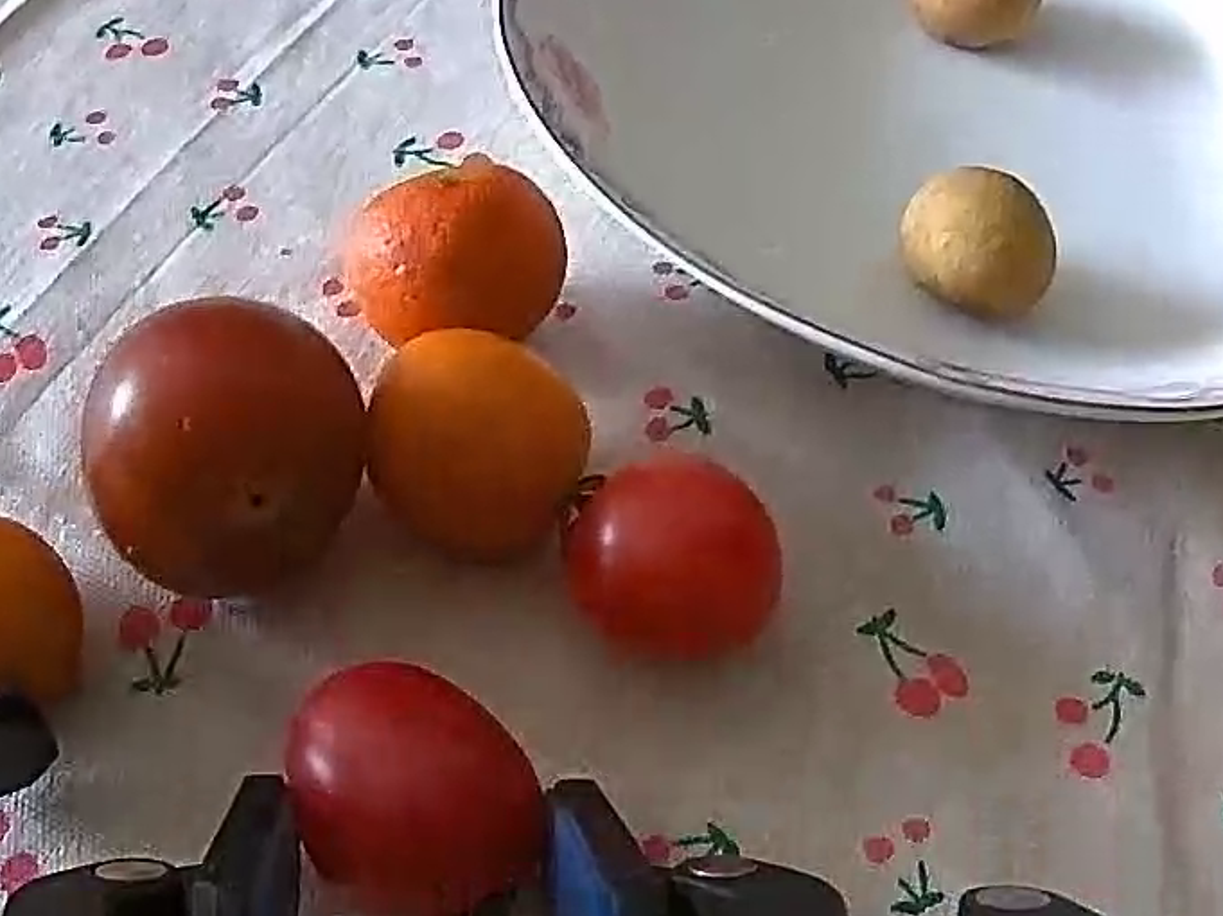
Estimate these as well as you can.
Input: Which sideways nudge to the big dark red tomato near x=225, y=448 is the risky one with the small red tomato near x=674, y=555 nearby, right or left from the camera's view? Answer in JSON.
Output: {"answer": "right"}
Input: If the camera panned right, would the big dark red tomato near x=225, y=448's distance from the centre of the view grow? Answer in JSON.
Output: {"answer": "yes"}
